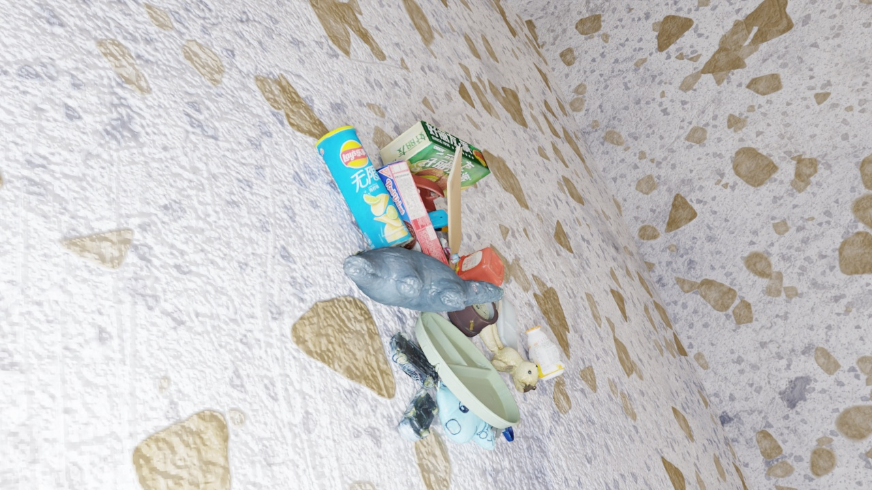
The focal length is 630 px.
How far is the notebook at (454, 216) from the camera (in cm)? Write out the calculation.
Opposite edges: (455, 148), (455, 270)
Real size ≈ 23.2 cm
Apparent size = 270 − 148 = 122 px
Distance from the camera = focal length × real size / apparent size = 630 × 23.2 / 122 = 119.8 cm
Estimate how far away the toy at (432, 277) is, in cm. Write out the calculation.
Opposite edges: (343, 265), (503, 295)
Real size ≈ 24.5 cm
Apparent size = √((503 − 343)² + (295 − 265)²) = 163 px
Distance from the camera = focal length × real size / apparent size = 630 × 24.5 / 163 = 94.7 cm
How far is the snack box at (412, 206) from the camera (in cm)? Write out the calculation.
Opposite edges: (395, 161), (446, 264)
Real size ≈ 19.6 cm
Apparent size = √((446 − 395)² + (264 − 161)²) = 115 px
Distance from the camera = focal length × real size / apparent size = 630 × 19.6 / 115 = 107.4 cm
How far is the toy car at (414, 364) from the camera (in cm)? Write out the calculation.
Opposite edges: (390, 339), (437, 385)
Real size ≈ 9.8 cm
Apparent size = √((437 − 390)² + (385 − 339)²) = 66 px
Distance from the camera = focal length × real size / apparent size = 630 × 9.8 / 66 = 93.5 cm
